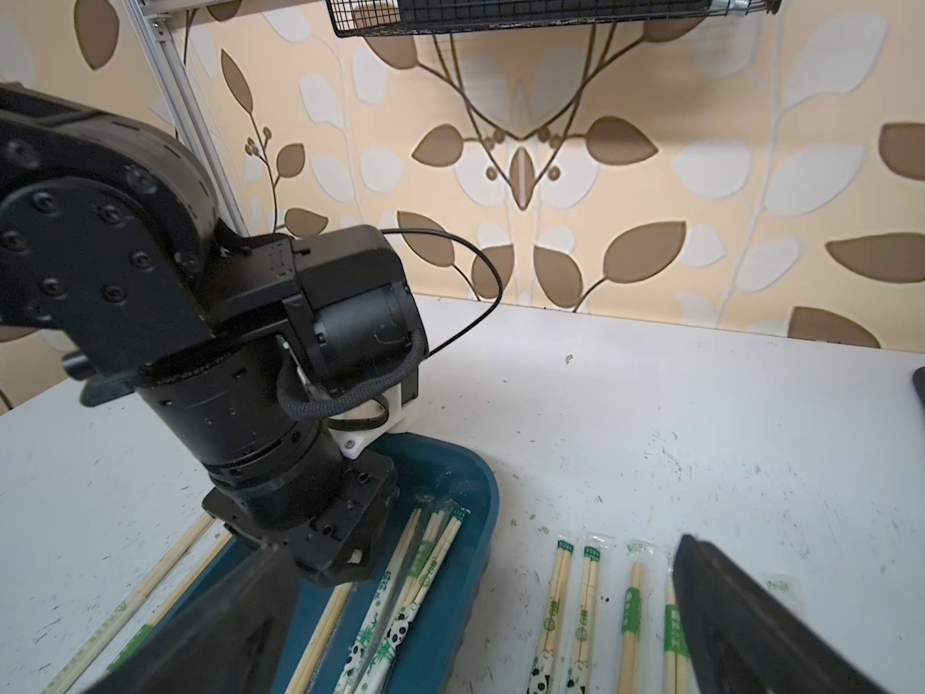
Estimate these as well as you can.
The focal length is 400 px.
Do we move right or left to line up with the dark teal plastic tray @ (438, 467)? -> It's left for the dark teal plastic tray @ (438, 467).
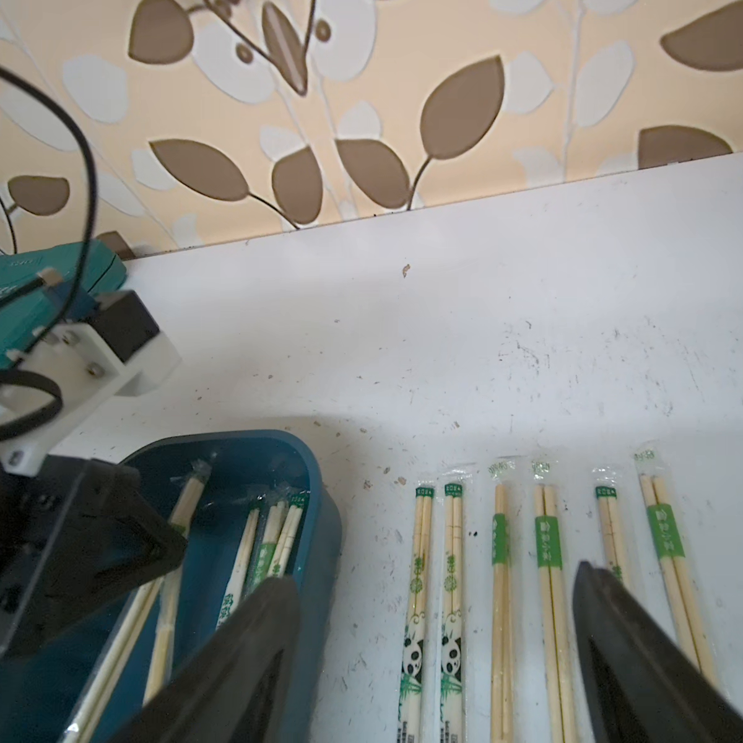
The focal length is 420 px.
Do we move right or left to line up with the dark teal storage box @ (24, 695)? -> It's left for the dark teal storage box @ (24, 695).
